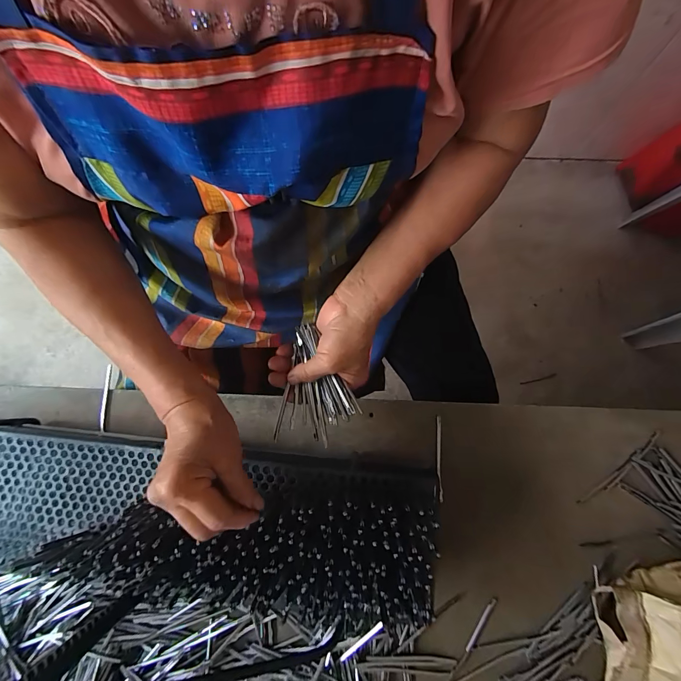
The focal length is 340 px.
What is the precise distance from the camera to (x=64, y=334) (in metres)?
1.008

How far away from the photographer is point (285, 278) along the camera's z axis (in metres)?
0.348

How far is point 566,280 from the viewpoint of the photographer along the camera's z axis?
3.192 ft

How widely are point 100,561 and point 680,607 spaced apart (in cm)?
56.9

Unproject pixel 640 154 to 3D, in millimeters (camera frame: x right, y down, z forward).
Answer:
(787, -488, 891)

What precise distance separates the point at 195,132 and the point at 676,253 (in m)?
1.098

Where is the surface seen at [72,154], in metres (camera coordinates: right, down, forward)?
(-0.164, -0.114, 0.208)

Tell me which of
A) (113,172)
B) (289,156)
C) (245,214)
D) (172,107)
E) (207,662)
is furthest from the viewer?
(207,662)

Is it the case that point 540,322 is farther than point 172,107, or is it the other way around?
point 540,322

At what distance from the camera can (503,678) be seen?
15.63 inches

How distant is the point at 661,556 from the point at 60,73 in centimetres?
70.5

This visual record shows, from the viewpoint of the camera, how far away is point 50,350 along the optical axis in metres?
1.012

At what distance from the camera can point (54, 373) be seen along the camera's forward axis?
997mm

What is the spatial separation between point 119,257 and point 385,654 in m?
0.528

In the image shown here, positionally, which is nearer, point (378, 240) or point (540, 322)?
point (378, 240)

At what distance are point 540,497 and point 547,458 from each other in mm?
50

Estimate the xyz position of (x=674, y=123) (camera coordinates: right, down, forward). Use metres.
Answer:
(0.770, -0.499, 0.782)

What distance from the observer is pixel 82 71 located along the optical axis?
0.163m

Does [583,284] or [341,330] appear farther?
[583,284]

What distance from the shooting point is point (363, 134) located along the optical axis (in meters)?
0.203

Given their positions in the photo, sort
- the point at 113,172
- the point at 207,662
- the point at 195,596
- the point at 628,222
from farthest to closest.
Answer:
the point at 628,222, the point at 207,662, the point at 195,596, the point at 113,172

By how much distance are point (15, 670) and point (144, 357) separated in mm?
423

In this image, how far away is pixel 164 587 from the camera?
1.039ft
